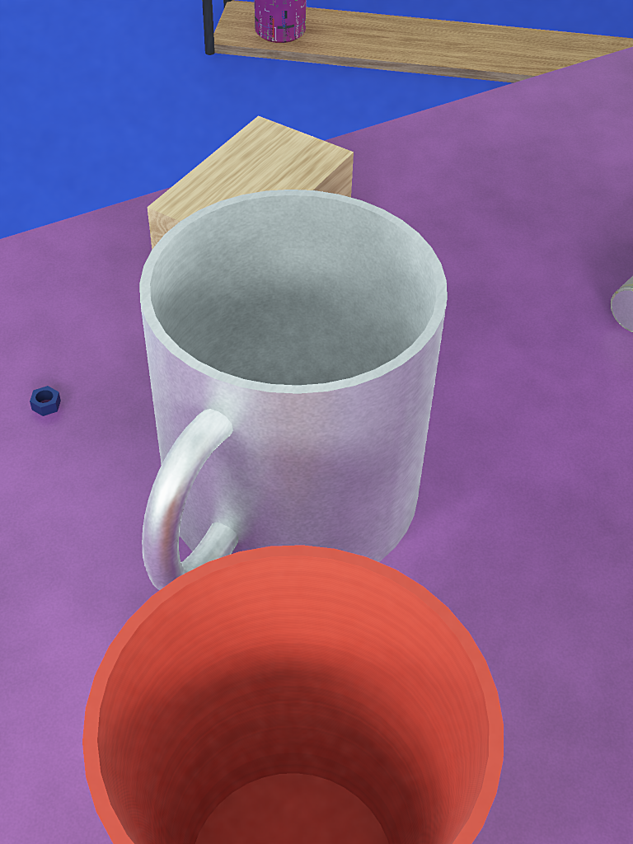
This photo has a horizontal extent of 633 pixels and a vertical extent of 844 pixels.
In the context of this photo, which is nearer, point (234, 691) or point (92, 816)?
point (234, 691)

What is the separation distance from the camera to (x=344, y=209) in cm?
34.8

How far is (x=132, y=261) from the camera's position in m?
0.467

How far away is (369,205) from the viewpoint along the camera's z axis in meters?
0.345

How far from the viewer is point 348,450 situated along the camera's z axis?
312 millimetres

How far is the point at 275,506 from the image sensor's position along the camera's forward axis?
0.327 metres

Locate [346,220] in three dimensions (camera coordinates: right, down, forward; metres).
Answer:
(0.010, -0.064, 0.351)

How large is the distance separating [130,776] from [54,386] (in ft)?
0.664

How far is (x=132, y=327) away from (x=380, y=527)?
0.147 meters

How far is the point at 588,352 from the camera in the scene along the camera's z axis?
437 millimetres

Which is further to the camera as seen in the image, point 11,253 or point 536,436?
point 11,253

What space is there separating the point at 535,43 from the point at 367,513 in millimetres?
1761

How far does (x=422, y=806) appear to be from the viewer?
0.274m

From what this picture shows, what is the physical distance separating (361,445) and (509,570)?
0.085 metres

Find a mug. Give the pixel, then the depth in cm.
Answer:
(288,325), 38.9 cm

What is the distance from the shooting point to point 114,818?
8.43 inches

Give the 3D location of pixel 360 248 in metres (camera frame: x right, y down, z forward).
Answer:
(0.014, -0.056, 0.356)

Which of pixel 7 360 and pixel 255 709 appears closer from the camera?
pixel 255 709
